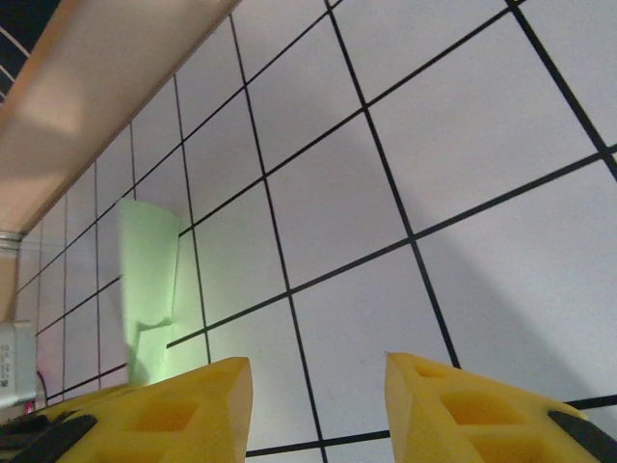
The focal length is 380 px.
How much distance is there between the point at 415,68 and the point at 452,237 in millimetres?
114

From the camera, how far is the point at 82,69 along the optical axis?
44.1cm

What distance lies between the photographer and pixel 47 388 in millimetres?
519

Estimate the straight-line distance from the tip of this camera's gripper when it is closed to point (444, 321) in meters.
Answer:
0.134

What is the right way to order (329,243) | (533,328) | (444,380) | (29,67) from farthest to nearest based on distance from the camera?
(29,67), (329,243), (533,328), (444,380)

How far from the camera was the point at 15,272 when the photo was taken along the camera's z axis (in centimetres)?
72.6

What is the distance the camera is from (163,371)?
14.06 inches

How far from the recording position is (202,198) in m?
0.364

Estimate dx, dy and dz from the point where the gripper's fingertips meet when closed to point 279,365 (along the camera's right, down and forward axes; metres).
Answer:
(-0.023, 0.058, 0.179)

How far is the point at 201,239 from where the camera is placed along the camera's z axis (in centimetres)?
35.5

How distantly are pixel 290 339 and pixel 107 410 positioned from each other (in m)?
0.208

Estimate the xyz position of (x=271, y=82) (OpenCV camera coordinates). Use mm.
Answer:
(-32, -133, 330)

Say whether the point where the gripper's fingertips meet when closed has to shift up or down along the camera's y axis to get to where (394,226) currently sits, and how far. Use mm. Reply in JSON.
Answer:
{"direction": "up", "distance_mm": 40}

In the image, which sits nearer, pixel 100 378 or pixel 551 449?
pixel 551 449

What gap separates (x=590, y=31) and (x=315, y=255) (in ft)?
0.637

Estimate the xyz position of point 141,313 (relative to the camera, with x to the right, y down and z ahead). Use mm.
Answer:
(-158, 74, 359)

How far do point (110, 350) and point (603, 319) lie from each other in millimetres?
450

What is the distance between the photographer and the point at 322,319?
0.839 ft

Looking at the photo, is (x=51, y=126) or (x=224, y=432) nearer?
(x=224, y=432)

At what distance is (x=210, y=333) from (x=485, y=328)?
0.220 metres

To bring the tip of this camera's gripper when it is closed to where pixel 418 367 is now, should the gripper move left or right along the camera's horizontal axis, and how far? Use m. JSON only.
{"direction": "right", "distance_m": 0.021}

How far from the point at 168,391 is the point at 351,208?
7.78 inches

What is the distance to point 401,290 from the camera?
0.224 metres

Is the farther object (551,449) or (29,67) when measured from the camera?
(29,67)

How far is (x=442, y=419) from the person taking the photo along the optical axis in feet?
0.201

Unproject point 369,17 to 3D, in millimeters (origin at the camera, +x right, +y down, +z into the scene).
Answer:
(45, -158, 274)

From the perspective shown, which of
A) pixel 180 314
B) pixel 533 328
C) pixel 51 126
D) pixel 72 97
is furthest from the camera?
pixel 51 126
